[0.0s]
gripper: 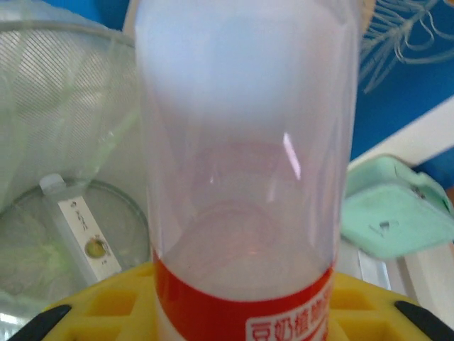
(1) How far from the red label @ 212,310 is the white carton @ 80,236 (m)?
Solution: 0.398
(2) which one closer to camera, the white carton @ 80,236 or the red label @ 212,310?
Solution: red label
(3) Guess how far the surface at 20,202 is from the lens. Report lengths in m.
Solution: 0.407
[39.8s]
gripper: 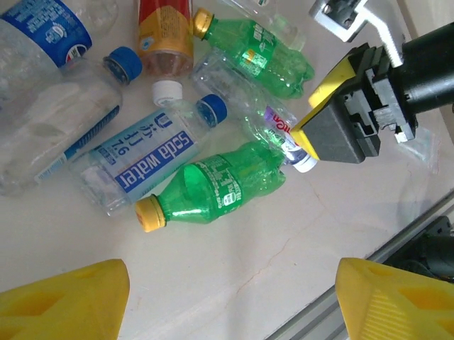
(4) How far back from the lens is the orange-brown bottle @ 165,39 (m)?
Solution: 0.266
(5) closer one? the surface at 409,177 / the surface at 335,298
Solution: surface at 335,298
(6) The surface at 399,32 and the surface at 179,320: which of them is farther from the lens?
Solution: surface at 179,320
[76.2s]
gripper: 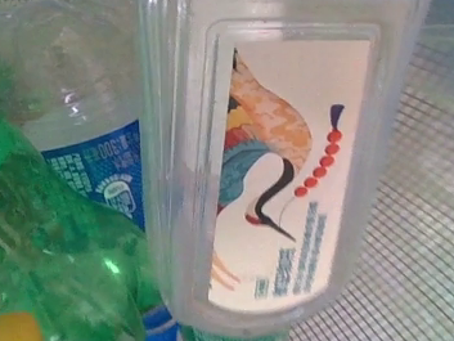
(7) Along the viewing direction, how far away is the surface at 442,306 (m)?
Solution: 0.154
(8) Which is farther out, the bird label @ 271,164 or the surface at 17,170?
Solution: surface at 17,170
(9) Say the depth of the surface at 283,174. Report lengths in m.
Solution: 0.112
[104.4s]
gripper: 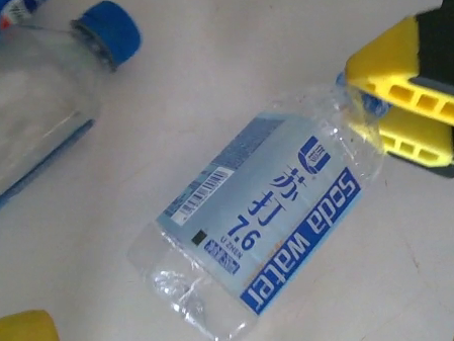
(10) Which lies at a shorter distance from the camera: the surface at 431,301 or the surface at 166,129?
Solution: surface at 166,129
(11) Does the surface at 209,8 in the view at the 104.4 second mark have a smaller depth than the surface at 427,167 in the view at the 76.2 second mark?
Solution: No.
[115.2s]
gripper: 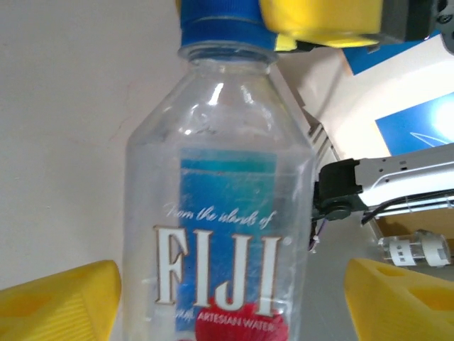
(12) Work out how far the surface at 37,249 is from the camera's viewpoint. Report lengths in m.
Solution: 0.248
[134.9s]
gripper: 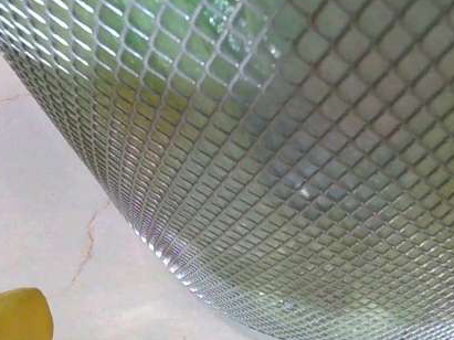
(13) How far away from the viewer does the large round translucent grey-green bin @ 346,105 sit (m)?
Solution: 0.057
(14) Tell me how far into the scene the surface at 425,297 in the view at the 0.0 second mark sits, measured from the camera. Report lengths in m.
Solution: 0.787
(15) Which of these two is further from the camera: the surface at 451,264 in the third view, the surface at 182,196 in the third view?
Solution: surface at 451,264 in the third view
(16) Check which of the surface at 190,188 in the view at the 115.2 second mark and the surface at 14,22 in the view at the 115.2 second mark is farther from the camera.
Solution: surface at 14,22 in the view at the 115.2 second mark
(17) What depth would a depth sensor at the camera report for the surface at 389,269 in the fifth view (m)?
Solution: 0.081
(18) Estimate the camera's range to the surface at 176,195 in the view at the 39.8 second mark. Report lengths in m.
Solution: 0.255
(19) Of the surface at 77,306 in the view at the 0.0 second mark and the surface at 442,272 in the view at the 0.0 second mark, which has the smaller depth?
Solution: surface at 77,306 in the view at the 0.0 second mark
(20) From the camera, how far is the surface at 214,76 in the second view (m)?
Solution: 0.299
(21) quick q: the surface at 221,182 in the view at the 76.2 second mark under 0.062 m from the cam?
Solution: No.
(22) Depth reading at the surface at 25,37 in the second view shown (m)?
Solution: 0.211
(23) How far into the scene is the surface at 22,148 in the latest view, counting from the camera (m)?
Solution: 0.252
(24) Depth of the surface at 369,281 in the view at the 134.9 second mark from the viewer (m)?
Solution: 0.091
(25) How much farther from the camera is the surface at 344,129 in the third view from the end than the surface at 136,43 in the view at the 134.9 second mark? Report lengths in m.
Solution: 0.116
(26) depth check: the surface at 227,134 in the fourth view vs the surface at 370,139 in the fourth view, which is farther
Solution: surface at 227,134 in the fourth view
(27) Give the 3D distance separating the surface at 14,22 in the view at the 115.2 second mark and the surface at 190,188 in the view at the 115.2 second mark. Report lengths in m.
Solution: 0.335
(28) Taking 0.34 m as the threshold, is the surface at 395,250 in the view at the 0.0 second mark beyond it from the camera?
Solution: Yes.
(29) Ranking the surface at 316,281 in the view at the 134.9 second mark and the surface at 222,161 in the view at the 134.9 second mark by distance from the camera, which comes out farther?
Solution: surface at 316,281 in the view at the 134.9 second mark
